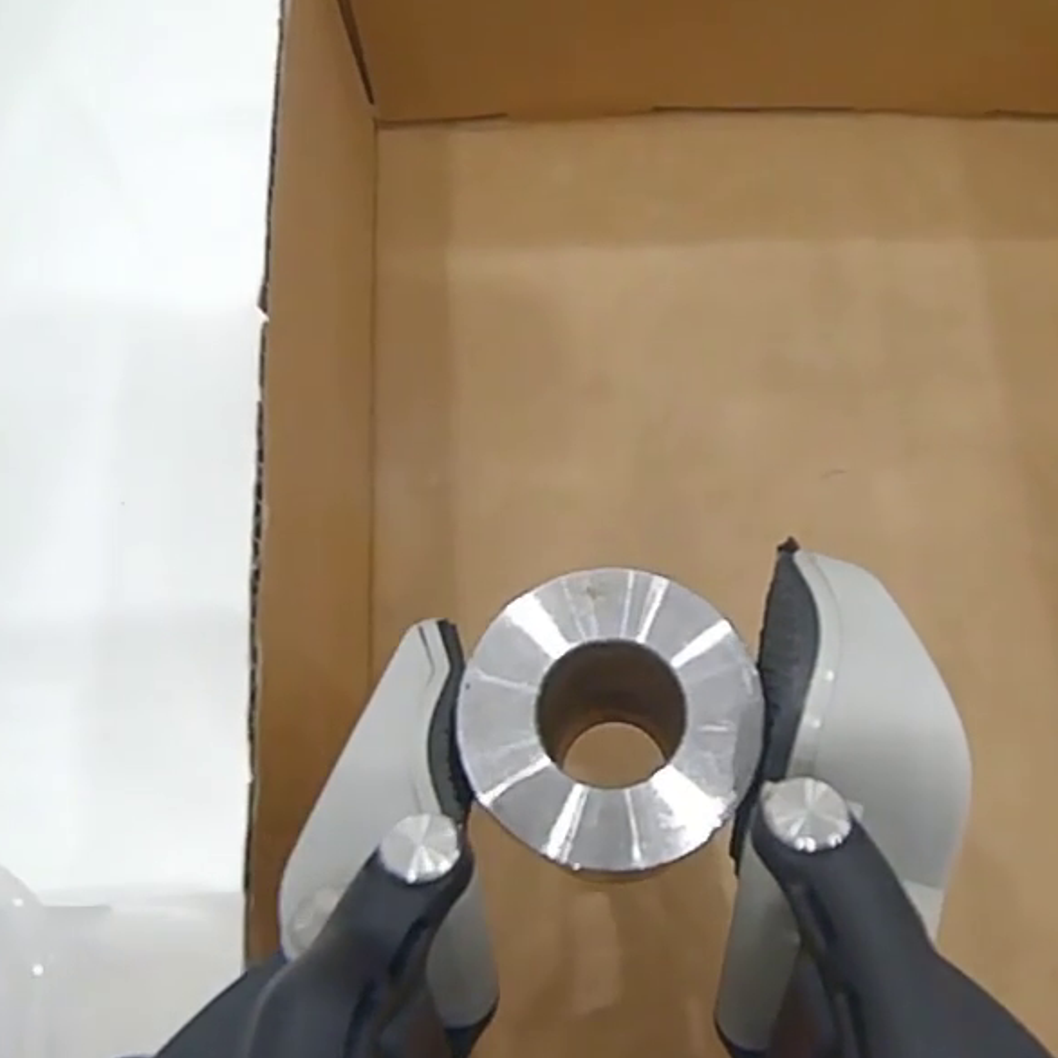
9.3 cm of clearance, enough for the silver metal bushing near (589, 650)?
Yes
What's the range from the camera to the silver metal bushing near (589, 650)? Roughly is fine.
About 0.11 m
